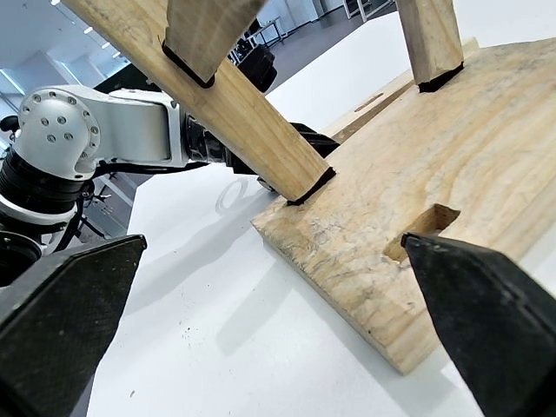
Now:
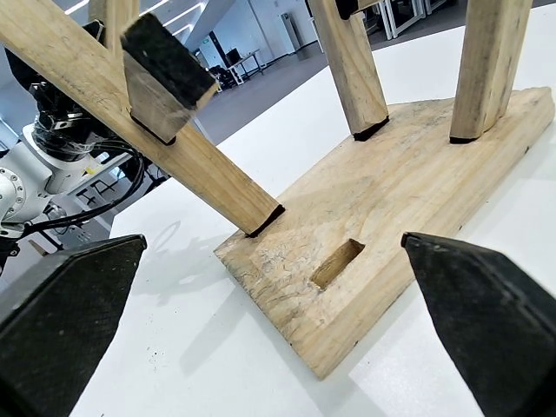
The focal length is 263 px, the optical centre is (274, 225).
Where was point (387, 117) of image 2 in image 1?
[461, 64]
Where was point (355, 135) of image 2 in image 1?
[422, 84]
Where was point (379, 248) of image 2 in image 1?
[483, 215]
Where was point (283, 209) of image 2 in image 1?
[334, 173]
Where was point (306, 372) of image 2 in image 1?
[379, 363]
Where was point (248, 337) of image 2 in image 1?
[298, 317]
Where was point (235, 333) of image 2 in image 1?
[281, 311]
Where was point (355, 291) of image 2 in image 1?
hidden
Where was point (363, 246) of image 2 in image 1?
[457, 212]
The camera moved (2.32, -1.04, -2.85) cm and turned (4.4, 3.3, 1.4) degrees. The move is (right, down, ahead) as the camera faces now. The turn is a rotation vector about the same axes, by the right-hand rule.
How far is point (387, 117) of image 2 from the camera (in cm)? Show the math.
In image 1: (461, 64)
Lens distortion: small
Corrected for the turn = (461, 64) rotated by (-4.4, -3.3, -1.4) degrees = (429, 92)
Disparity in x = 429 - 387 = 42 px
Pixels from centre = 429 - 274 = 155 px
Depth = (focal length × move right - pixels from centre × move ahead) / disparity = (263 × 2.32 - 155 × (-2.85)) / 42 = (610.16 - (-441.75)) / 42 = 1051.91 / 42 = 25.0 cm
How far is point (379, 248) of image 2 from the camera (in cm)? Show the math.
In image 1: (483, 215)
Lens distortion: small
Corrected for the turn = (483, 215) rotated by (-4.4, -3.3, -1.4) degrees = (459, 230)
Disparity in x = 459 - 379 = 80 px
Pixels from centre = 459 - 274 = 185 px
Depth = (focal length × move right - pixels from centre × move ahead) / disparity = (263 × 2.32 - 185 × (-2.85)) / 80 = (610.16 - (-527.25)) / 80 = 1137.41 / 80 = 14.2 cm
